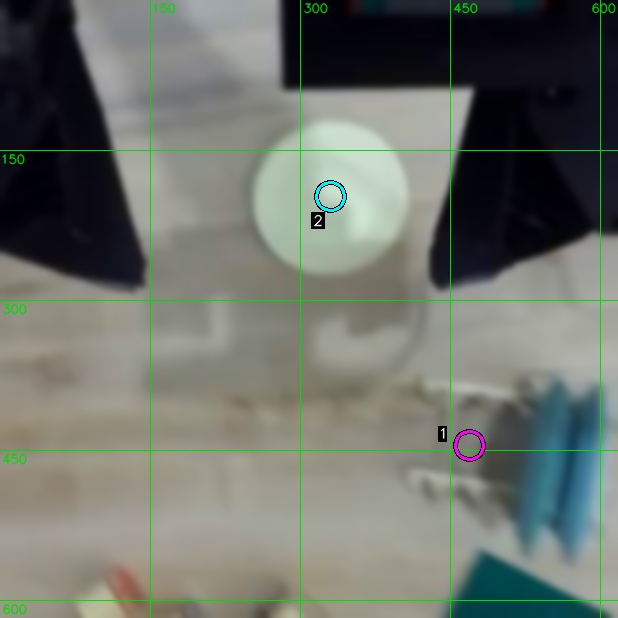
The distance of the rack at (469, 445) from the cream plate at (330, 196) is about 21.1 cm.
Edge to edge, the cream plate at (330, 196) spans 11.8 cm.
